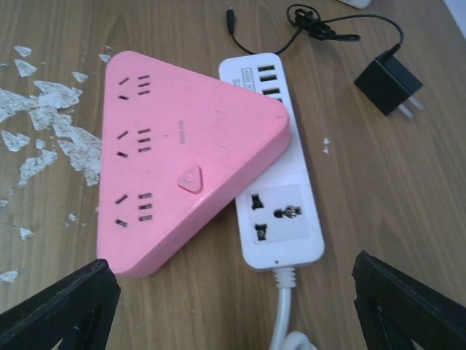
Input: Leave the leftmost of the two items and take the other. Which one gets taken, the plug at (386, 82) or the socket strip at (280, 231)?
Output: the plug
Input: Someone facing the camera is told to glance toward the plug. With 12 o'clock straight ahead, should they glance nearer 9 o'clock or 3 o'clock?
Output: 9 o'clock
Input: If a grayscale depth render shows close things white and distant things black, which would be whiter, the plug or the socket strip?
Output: the socket strip
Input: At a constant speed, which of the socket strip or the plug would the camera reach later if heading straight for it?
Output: the plug
